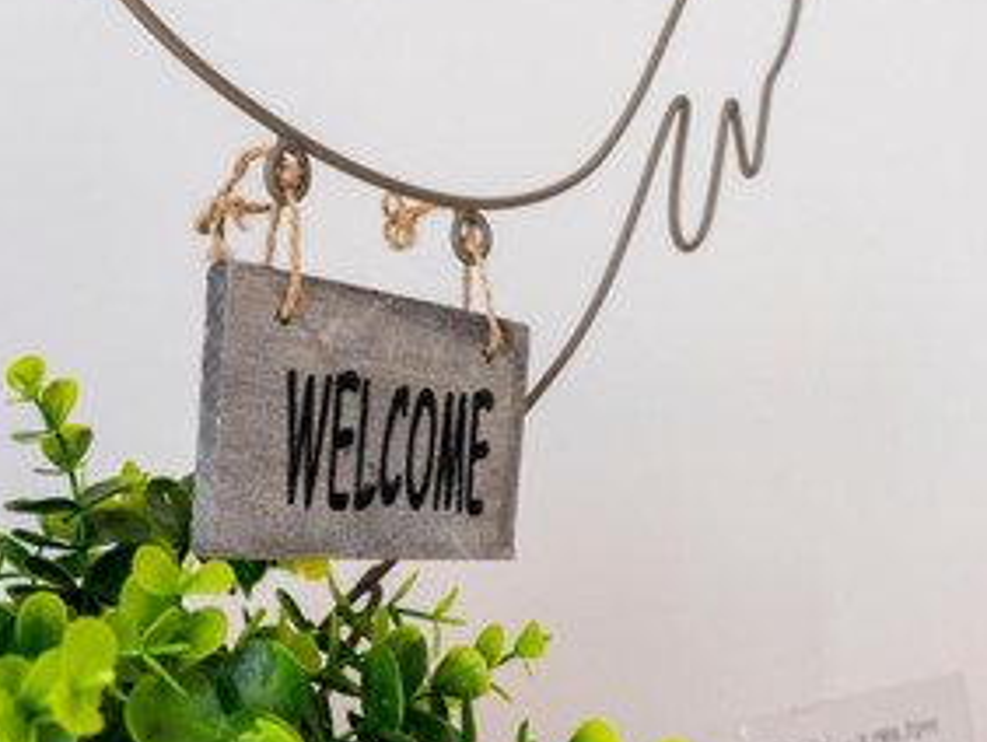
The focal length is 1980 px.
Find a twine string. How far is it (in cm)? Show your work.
Pixel: (292, 232)
Opposite edges: (288, 155), (288, 320)
Size in the image = 320 − 155 = 165 px
True size ≈ 4.2 cm
Distance = focal length × true size / size in the image = 1980 × 4.2 / 165 = 50.4 cm
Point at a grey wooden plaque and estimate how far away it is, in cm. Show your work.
Pixel: (355, 425)
Opposite edges: (204, 393), (519, 460)
Size in the image = √((519 − 204)² + (460 − 393)²) = 322 px
True size ≈ 8.3 cm
Distance = focal length × true size / size in the image = 1980 × 8.3 / 322 = 51.0 cm
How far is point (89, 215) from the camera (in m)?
0.675
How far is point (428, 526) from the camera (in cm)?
53.1
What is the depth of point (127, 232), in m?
0.686
